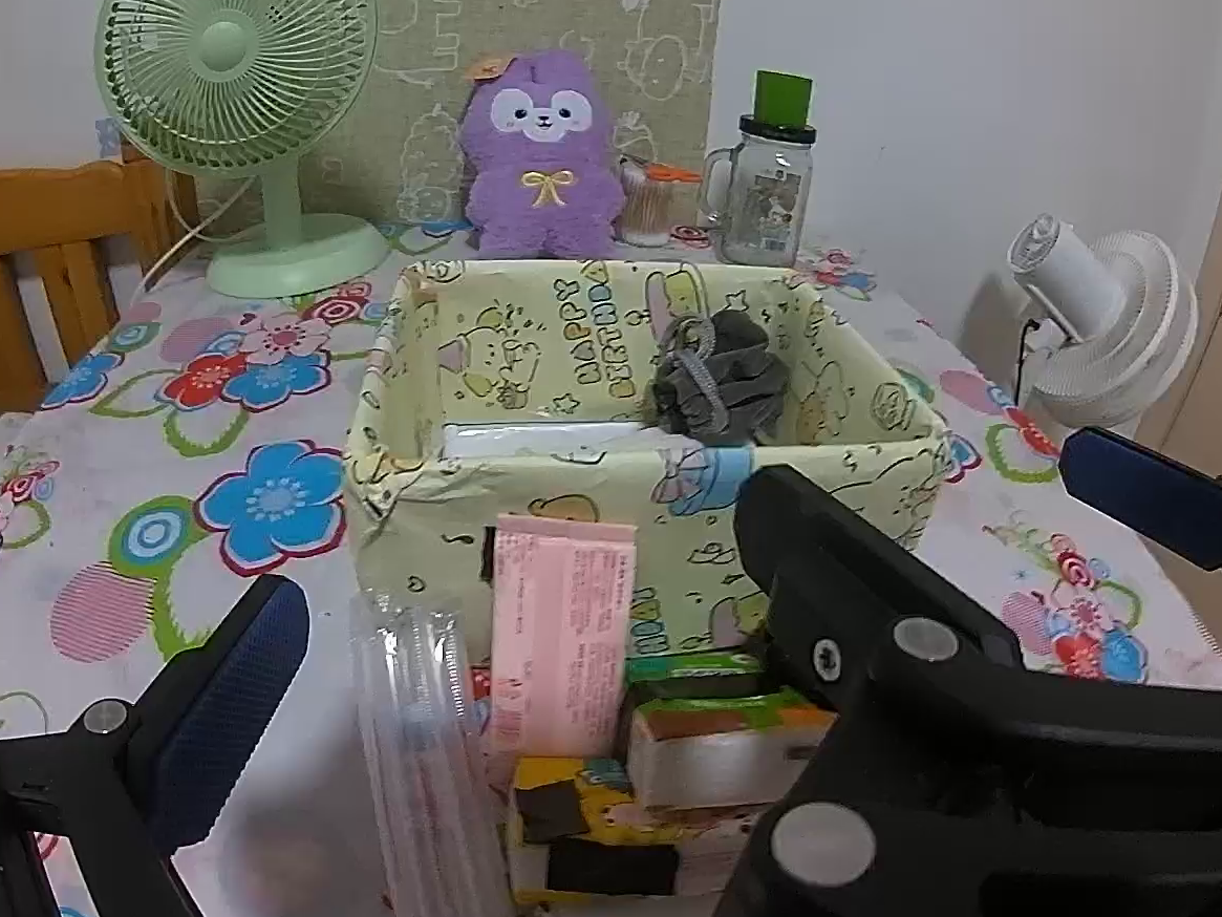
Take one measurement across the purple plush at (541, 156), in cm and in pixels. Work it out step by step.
Real size ≈ 12.3 cm
Opposite edges: (472, 162), (608, 152)
Size in the image = √((608 − 472)² + (162 − 152)²) = 136 px
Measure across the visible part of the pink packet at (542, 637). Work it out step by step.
Real size ≈ 3.8 cm
Opposite edges: (493, 635), (625, 641)
Size in the image = √((625 − 493)² + (641 − 635)²) = 132 px
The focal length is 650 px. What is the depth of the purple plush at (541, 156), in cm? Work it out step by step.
Depth = focal length × real size ÷ size in the image = 650 × 12.3 ÷ 136 = 58.8 cm
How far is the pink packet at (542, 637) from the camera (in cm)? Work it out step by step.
Depth = focal length × real size ÷ size in the image = 650 × 3.8 ÷ 132 = 18.7 cm
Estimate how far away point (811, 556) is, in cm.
8.1
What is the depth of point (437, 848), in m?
0.14
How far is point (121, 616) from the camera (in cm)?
22.0
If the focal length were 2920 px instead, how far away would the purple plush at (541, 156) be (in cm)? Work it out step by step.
Depth = focal length × real size ÷ size in the image = 2920 × 12.3 ÷ 136 = 264.1 cm
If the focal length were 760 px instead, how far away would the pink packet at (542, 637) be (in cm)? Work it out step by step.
Depth = focal length × real size ÷ size in the image = 760 × 3.8 ÷ 132 = 21.9 cm
